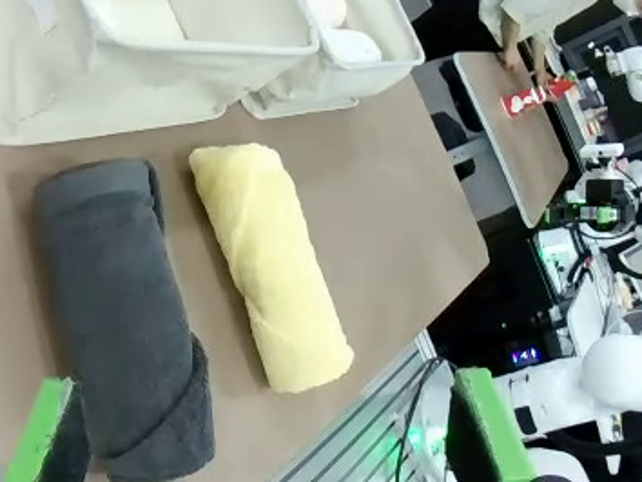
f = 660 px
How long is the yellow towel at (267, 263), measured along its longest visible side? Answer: ~21.4 centimetres
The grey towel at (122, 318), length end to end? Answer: ~20.2 centimetres
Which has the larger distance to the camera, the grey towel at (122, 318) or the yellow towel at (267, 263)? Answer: the yellow towel
